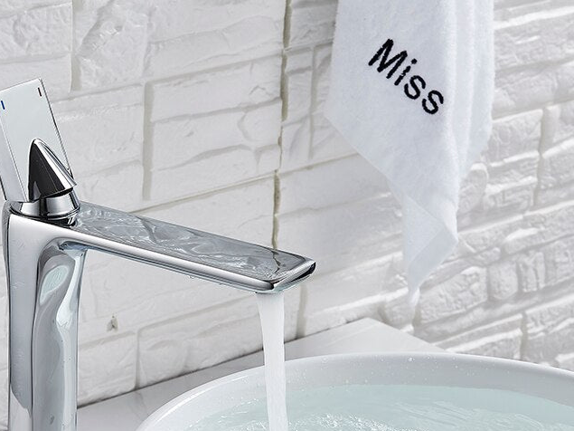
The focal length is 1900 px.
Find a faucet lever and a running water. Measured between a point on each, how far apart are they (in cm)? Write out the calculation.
Faucet lever: pixel (27, 151), depth ≈ 110.7 cm
Running water: pixel (275, 374), depth ≈ 110.5 cm
Offset in the image plane ≈ 19.3 cm
Depth offset = 110.7 − 110.5 = 0.2 cm
Straight-line distance = √(offset in the image plane² + depth offset²) = √(19.3² + 0.2²) = 19.3 cm
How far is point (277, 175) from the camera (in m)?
1.523
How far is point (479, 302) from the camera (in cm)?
178.1
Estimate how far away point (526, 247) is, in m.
1.796
